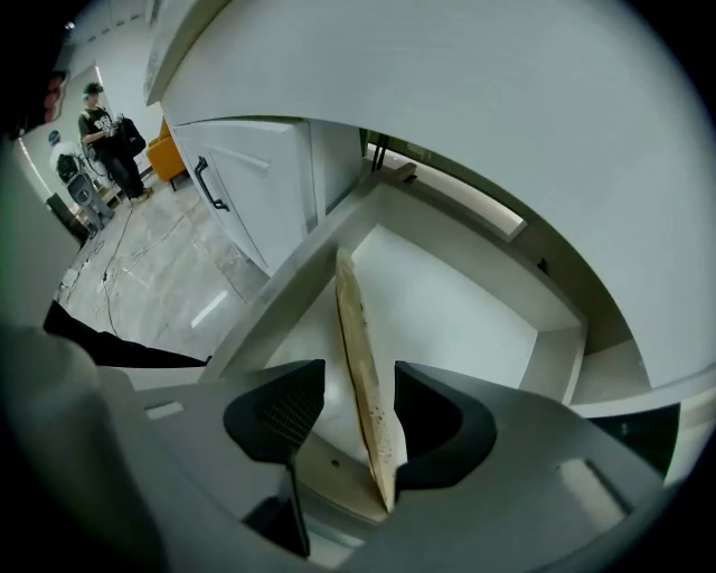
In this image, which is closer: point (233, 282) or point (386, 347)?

Point (386, 347).

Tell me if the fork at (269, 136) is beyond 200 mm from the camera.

Not in this picture.

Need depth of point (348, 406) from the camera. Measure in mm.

127 mm.

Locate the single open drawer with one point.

(275, 294)

